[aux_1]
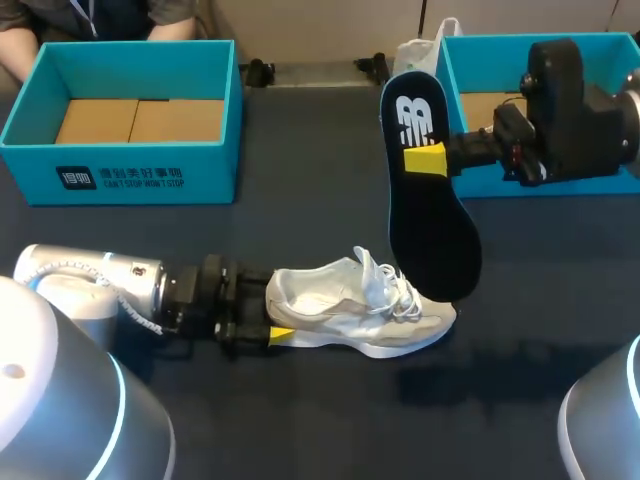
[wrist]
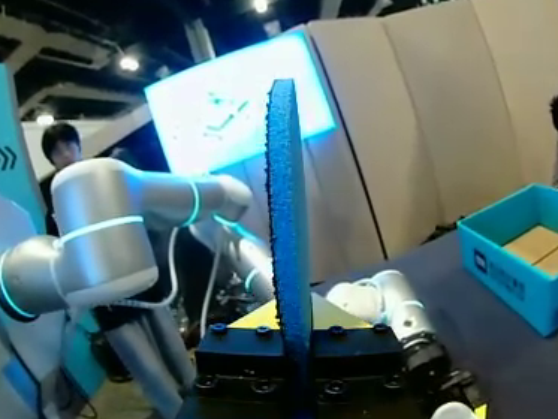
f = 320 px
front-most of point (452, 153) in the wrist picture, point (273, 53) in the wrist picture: point (273, 53) in the wrist picture
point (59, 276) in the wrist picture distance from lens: 1.1 ft
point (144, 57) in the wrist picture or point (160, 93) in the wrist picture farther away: point (144, 57) in the wrist picture
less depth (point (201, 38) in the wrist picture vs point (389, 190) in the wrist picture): point (389, 190) in the wrist picture
